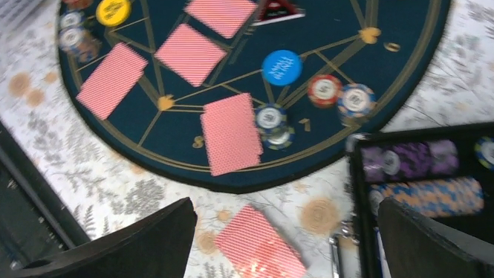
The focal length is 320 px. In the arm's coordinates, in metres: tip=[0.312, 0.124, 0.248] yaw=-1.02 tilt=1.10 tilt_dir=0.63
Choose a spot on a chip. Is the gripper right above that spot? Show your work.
Chip: pixel (489, 150)
Going straight down, the gripper lands at: (321, 224)
Gap right in the image ≈ 0.186 m
Gap up in the image ≈ 0.075 m
Image right, in the arm's axes = (cos(yaw), sin(yaw)) = (cos(-1.02), sin(-1.02)) = (0.523, -0.852)
Image up, in the arm's axes = (-sin(yaw), cos(yaw)) = (0.852, 0.523)
Move = gap right * image right + gap up * image up = 0.186 * (0.523, -0.852) + 0.075 * (0.852, 0.523) = (0.161, -0.119) m
Target = tip + move = (0.312, 0.124) + (0.161, -0.119) = (0.473, 0.005) m
Length of the move = sqrt(0.161^2 + (-0.119)^2) = 0.200 m
Lined up (within 0.02 m)? 0.200 >= 0.02, so no
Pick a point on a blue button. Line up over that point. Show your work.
Blue button: pixel (283, 62)
Going straight down, the gripper lands at: (321, 224)
Gap right in the image ≈ -0.044 m
Gap up in the image ≈ 0.210 m
Image right, in the arm's axes = (cos(yaw), sin(yaw)) = (cos(-1.02), sin(-1.02)) = (0.523, -0.852)
Image up, in the arm's axes = (-sin(yaw), cos(yaw)) = (0.852, 0.523)
Move = gap right * image right + gap up * image up = -0.044 * (0.523, -0.852) + 0.210 * (0.852, 0.523) = (0.156, 0.147) m
Target = tip + move = (0.312, 0.124) + (0.156, 0.147) = (0.468, 0.271) m
Length of the move = sqrt(0.156^2 + 0.147^2) = 0.214 m
Already lined up (within 0.02 m)? 0.214 >= 0.02, so no
